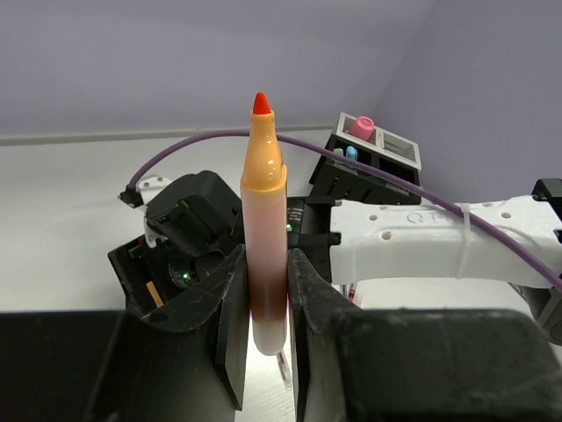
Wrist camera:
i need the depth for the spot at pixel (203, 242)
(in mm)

around 293 mm

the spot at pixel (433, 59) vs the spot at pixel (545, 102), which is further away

the spot at pixel (433, 59)

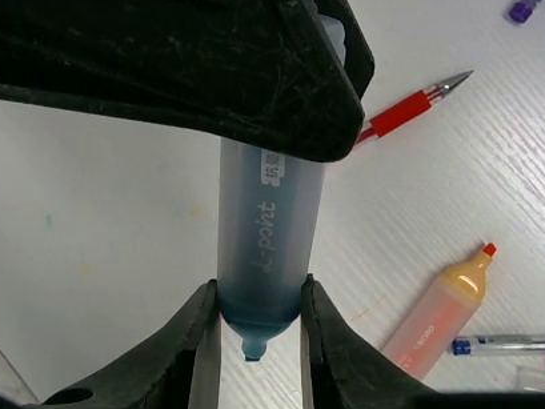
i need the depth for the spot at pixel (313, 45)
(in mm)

around 90 mm

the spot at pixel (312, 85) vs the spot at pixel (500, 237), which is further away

the spot at pixel (500, 237)

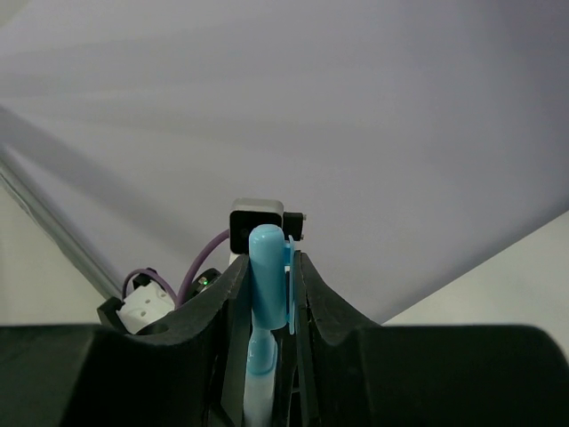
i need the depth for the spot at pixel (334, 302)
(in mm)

around 91 mm

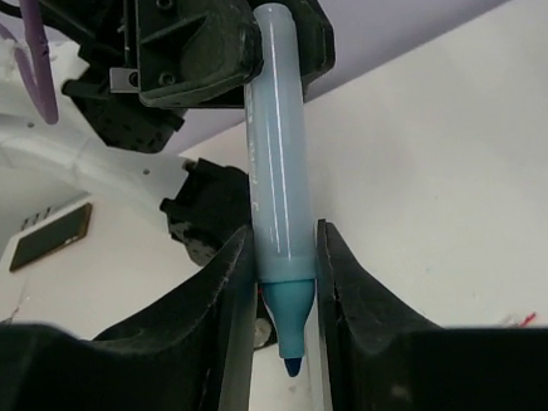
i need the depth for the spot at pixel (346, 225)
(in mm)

around 540 mm

